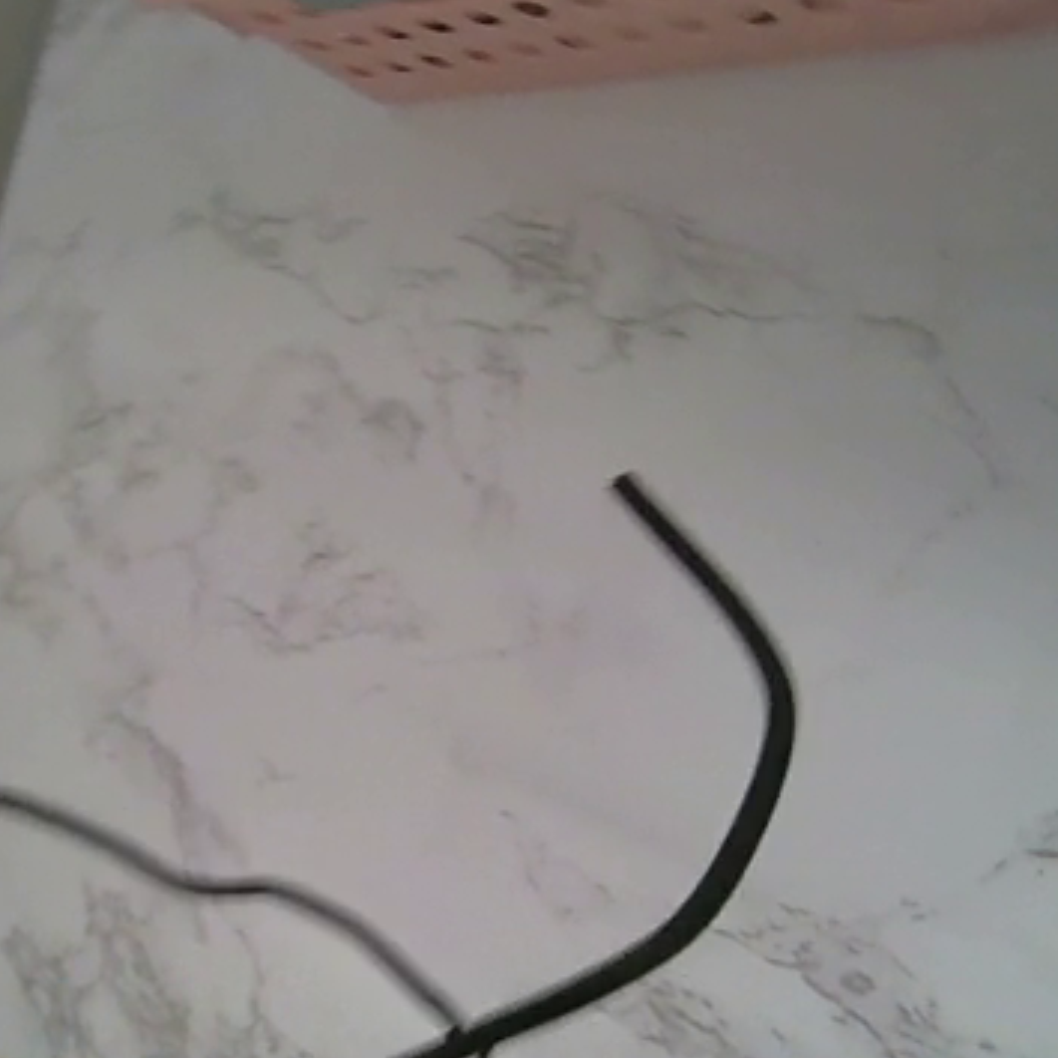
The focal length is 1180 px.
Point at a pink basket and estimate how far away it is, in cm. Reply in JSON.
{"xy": [650, 10], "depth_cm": 23.4}
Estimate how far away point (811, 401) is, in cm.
23.3
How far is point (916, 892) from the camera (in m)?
0.206
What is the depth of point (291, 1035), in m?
0.311
